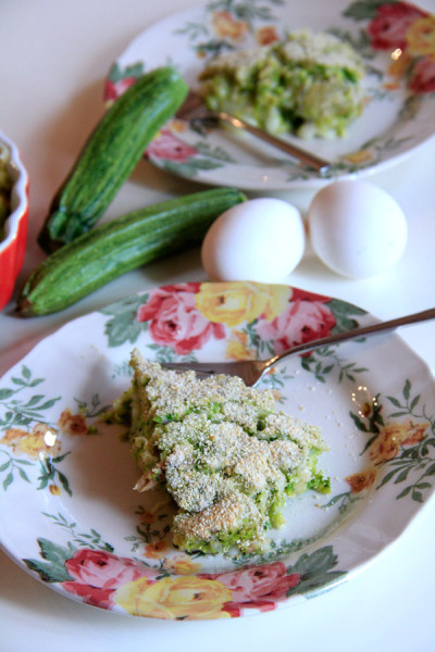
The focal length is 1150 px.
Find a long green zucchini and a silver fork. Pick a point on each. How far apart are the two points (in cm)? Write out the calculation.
Long green zucchini: at (122, 249), depth ~ 62.3 cm
Silver fork: at (207, 115), depth ~ 74.3 cm
Difference across the image ~ 10.4 cm
Depth difference = 74.3 - 62.3 = 12.0 cm
Total distance = sqrt(difference across the image**2 + depth difference**2) = sqrt(10.4**2 + 12.0**2) = 15.9 cm
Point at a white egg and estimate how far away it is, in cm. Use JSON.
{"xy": [255, 241], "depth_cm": 59.7}
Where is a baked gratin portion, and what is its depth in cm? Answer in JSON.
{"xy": [216, 455], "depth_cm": 48.8}
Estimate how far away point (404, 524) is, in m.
0.475
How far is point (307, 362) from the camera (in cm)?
56.8
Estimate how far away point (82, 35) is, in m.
0.863
